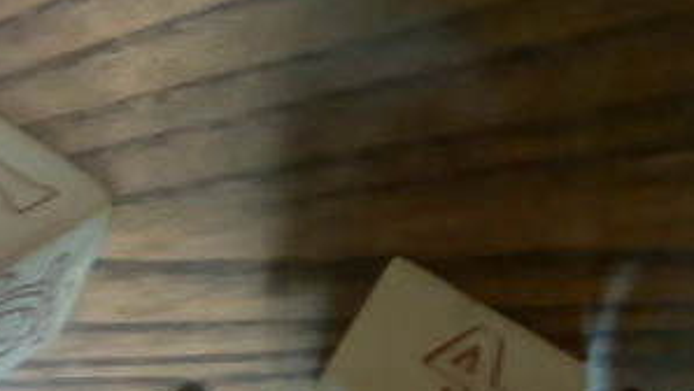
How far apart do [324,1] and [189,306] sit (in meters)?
0.053

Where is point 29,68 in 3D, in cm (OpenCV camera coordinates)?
(-4.7, -1.9, 11.4)

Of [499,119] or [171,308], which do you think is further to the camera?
[171,308]

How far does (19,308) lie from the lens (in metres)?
0.107

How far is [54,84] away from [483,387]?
75 mm

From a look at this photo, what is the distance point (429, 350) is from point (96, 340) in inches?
2.53

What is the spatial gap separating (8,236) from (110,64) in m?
0.027

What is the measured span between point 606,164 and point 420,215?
25mm

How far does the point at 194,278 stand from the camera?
0.386 ft

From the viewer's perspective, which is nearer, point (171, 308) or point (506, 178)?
point (506, 178)

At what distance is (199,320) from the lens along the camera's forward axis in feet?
0.394

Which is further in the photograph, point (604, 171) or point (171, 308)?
point (171, 308)

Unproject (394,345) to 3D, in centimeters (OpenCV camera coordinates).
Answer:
(0.6, 1.7, 8.7)

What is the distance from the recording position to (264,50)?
0.101 m

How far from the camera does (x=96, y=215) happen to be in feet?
0.371

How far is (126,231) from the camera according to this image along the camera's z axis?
119mm

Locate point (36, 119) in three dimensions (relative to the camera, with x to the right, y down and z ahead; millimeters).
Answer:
(-46, -12, 117)

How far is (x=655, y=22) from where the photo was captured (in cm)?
8.4

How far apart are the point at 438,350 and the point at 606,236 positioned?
0.086 ft

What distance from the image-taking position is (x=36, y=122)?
11.7cm

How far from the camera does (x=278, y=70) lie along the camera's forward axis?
0.331ft
